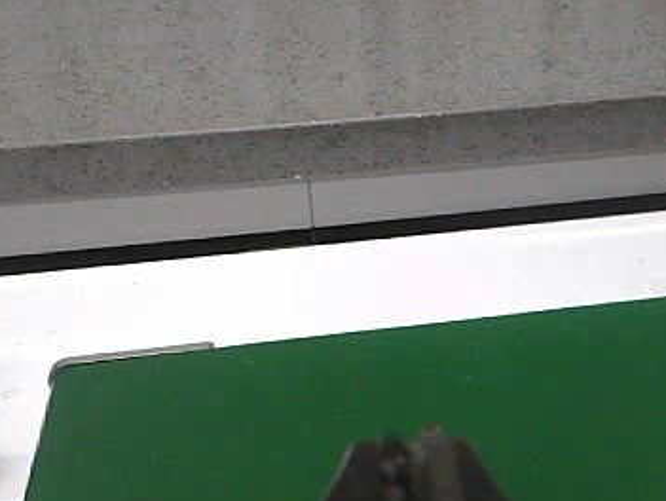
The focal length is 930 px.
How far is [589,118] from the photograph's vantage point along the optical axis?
1.961ft

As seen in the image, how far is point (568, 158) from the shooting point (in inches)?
24.34

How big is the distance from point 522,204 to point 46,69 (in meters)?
0.34

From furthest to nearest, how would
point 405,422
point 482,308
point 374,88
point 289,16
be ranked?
point 289,16 > point 374,88 > point 482,308 > point 405,422

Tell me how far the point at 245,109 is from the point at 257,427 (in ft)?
0.84

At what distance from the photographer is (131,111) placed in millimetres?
616

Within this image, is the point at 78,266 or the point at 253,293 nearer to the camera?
the point at 253,293

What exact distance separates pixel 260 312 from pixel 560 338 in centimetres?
21.3

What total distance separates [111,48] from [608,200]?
375mm

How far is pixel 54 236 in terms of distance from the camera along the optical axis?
64.2 cm

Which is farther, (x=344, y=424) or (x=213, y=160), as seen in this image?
(x=213, y=160)

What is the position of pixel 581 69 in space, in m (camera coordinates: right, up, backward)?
(0.169, 0.123, -0.627)

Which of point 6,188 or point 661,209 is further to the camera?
point 661,209

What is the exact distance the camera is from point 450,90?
2.011 feet

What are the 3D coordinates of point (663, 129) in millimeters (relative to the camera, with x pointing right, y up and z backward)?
(218, 80, -606)

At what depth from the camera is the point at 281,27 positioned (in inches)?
28.05

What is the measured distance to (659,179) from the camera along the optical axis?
2.114 feet

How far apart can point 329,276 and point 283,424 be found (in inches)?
8.19

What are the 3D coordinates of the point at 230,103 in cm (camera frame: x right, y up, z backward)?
(-6.6, 9.5, -61.7)

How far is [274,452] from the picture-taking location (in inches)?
16.03

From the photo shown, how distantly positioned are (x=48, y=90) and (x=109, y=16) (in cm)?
12.5

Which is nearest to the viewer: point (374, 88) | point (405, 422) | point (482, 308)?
point (405, 422)

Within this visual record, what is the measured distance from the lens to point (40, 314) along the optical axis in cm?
60.8
